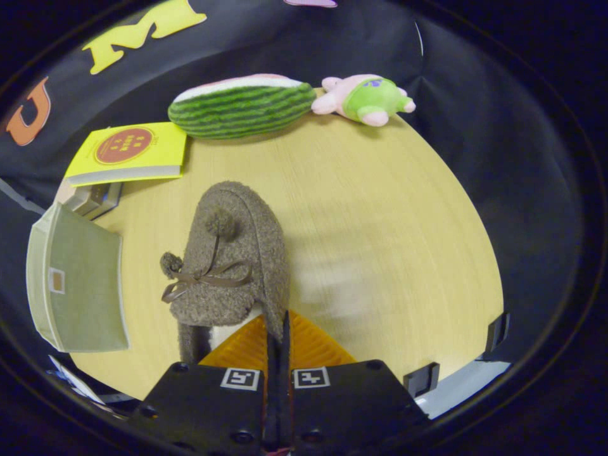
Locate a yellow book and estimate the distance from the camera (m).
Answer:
(131, 152), 0.265 m

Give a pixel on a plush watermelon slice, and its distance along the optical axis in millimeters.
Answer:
(242, 107), 268 millimeters

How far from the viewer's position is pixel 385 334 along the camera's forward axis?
0.21m

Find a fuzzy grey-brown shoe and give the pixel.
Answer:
[232, 259]

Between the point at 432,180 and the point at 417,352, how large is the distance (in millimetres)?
338

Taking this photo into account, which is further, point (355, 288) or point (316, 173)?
point (316, 173)

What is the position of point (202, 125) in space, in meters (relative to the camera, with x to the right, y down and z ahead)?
(-0.179, -0.220, 0.296)

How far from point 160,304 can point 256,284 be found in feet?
0.78

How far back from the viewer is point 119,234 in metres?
0.29

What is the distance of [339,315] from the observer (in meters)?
0.23

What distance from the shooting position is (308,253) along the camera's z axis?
0.27 m

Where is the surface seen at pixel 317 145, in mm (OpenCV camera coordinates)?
(30, -178, 360)

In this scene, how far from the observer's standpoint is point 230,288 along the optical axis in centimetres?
11.4

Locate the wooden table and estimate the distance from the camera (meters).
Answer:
(384, 215), 0.292 meters

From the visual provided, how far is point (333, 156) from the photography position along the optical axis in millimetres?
346

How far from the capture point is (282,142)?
36.6 cm

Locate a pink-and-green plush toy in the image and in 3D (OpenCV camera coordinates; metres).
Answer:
[368, 98], at (0.127, -0.262, 0.277)

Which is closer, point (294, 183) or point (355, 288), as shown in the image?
point (355, 288)

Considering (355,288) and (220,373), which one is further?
(355,288)

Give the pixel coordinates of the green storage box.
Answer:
(77, 278)

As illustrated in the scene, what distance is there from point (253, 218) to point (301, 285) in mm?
140

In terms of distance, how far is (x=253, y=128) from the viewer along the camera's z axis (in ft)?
1.04
